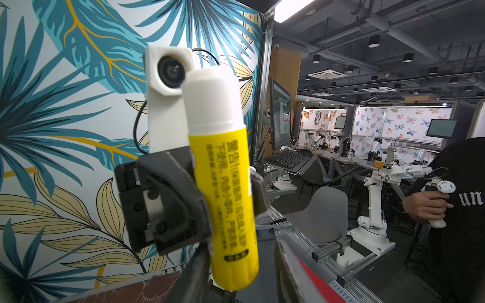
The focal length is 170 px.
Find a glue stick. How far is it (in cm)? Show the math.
Location: (218, 136)
Edges: (207, 68), (241, 288)
Apparent size = sqrt((241 - 207)^2 + (288 - 68)^2) = 223 px
Real size ≈ 8.5 cm
Distance from the camera = focal length * real size / apparent size = 170 * 8.5 / 223 = 6.5 cm
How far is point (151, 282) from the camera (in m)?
0.590
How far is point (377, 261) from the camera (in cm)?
75.4
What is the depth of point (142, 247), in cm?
12.4
